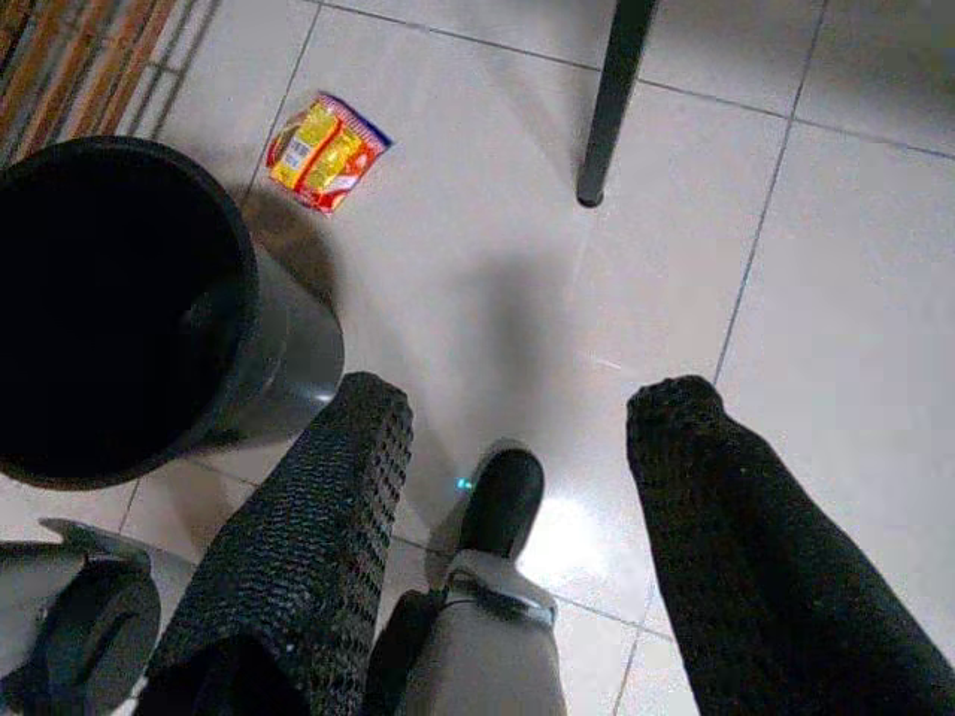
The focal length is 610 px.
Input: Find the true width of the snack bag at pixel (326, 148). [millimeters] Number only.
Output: 107
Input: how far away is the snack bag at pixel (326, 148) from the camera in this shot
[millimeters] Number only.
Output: 674
